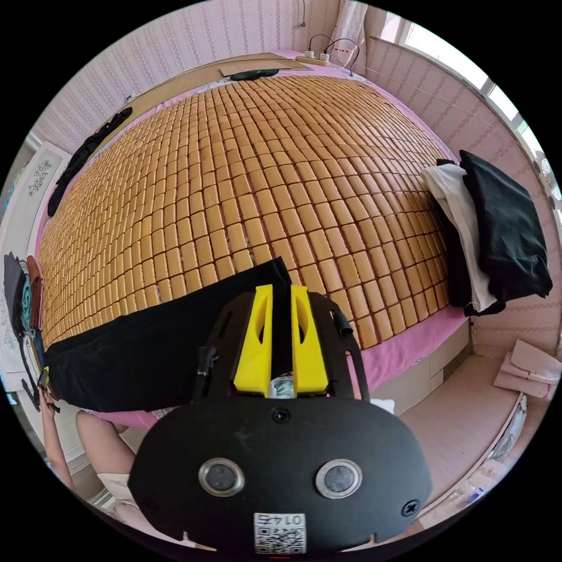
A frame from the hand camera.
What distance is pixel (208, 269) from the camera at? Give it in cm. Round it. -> Pixel (208, 269) sits about 18 cm away.
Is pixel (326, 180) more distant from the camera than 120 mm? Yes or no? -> yes
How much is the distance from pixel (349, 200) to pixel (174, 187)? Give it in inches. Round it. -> Around 10 in.
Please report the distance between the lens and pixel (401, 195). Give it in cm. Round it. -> Looks like 18 cm.
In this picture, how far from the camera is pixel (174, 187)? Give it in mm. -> 195 mm or so.
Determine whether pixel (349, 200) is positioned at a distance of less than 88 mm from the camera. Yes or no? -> no
